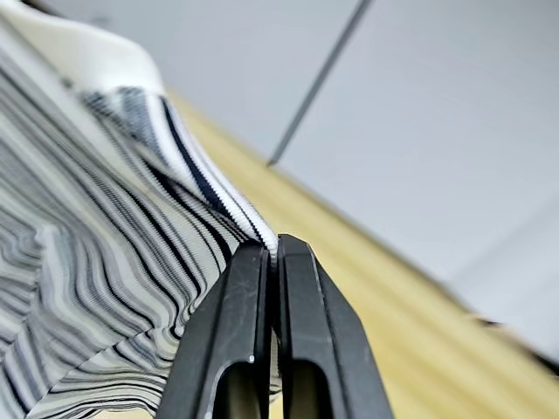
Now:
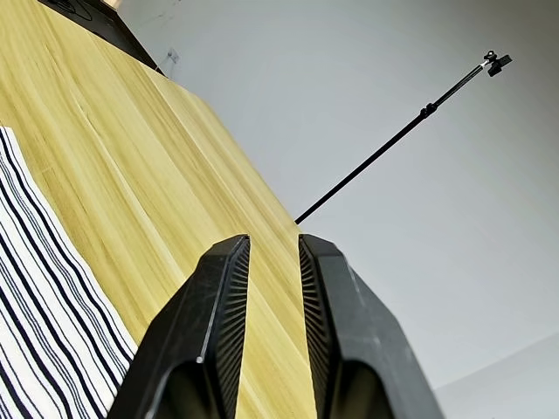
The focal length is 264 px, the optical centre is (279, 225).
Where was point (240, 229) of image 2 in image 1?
hidden
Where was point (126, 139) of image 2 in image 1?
hidden
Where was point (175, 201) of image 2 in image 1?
hidden
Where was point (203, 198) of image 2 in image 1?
hidden
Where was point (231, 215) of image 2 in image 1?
hidden
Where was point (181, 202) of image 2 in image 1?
hidden
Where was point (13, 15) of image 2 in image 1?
out of view
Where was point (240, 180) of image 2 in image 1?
hidden
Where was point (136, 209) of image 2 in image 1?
hidden
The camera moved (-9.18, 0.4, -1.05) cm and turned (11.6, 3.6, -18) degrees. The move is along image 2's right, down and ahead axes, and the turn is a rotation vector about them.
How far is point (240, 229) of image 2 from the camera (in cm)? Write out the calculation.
Match in image 1: hidden, so can't triangulate
Depth ≈ 49.9 cm
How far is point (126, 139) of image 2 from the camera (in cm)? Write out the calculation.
Match in image 1: hidden, so can't triangulate
Depth ≈ 40.4 cm
